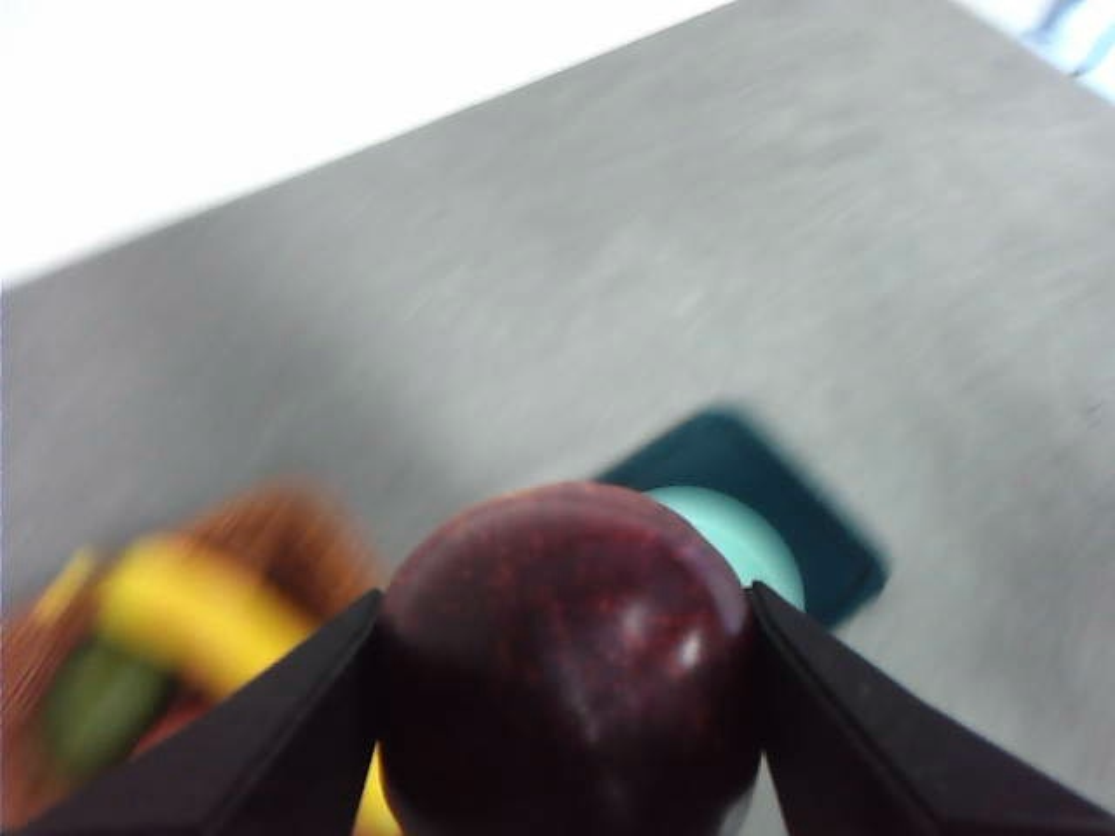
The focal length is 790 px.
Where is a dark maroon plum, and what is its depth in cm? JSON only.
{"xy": [567, 669], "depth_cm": 9.2}
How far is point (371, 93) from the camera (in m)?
0.625
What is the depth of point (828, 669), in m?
0.093
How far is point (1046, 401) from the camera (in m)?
0.594
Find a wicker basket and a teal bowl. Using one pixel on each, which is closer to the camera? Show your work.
Wicker basket: pixel (288, 525), depth ≈ 42.5 cm
Teal bowl: pixel (748, 532), depth ≈ 51.2 cm
Comparison: 42.5 < 51.2
Answer: wicker basket
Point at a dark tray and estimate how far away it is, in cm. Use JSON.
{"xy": [828, 542], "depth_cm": 51.3}
